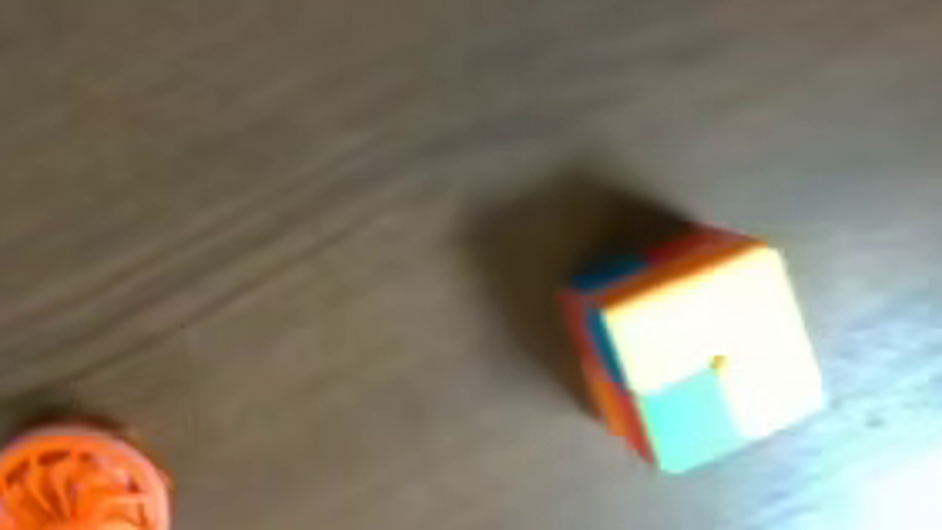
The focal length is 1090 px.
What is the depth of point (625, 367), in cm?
29.0
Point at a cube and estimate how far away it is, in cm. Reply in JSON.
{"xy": [682, 313], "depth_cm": 28.9}
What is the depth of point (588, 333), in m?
0.313
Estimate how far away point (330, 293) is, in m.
0.316
